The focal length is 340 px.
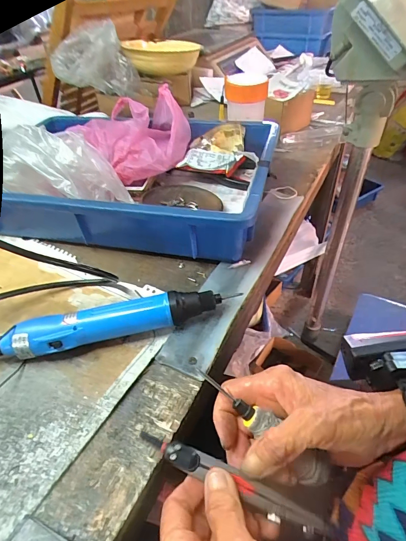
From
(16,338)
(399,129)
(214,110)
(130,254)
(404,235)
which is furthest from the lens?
(399,129)

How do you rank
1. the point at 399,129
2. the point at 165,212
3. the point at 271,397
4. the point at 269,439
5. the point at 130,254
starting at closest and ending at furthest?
the point at 269,439
the point at 271,397
the point at 165,212
the point at 130,254
the point at 399,129

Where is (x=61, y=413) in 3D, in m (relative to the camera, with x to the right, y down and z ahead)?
(-0.121, 0.122, 0.290)

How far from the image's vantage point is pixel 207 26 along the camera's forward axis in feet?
3.957

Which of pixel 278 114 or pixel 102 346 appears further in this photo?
pixel 278 114

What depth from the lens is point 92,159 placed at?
17.64 inches

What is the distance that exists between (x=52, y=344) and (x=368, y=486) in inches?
11.11

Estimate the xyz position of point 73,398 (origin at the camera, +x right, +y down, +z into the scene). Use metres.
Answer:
(-0.114, 0.113, 0.299)

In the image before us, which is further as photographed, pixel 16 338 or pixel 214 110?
pixel 214 110

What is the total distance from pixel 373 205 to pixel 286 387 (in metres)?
1.590

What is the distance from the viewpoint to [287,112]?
0.661 m

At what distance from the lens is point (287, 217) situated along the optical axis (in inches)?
18.73

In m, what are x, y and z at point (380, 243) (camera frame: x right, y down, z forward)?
(0.740, -0.112, 1.416)

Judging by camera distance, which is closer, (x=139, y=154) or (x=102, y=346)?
(x=102, y=346)

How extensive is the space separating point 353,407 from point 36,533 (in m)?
0.222

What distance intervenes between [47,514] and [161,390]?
0.116 meters

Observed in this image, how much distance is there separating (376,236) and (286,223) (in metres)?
1.159

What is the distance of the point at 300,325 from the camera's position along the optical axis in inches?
45.86

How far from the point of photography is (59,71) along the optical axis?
26.95 inches

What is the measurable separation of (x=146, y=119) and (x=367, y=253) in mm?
1154

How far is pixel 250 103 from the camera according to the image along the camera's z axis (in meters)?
0.543

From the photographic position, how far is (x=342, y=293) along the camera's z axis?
1.238 meters

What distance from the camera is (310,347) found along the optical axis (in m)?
1.010
